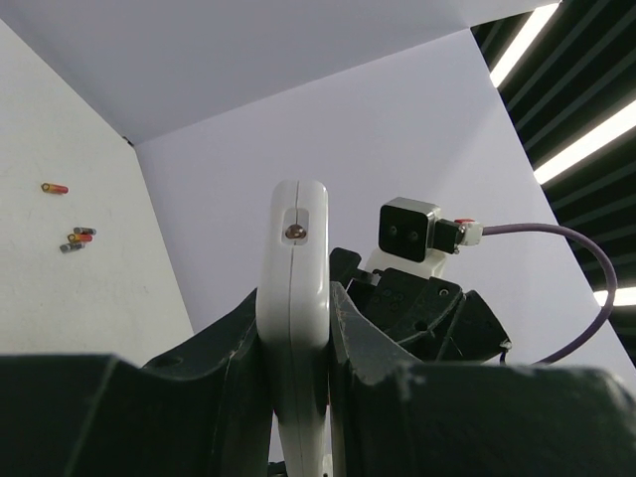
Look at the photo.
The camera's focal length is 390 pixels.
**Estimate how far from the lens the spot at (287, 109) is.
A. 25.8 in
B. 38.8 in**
B

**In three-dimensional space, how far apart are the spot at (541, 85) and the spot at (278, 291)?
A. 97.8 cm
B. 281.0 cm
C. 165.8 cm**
B

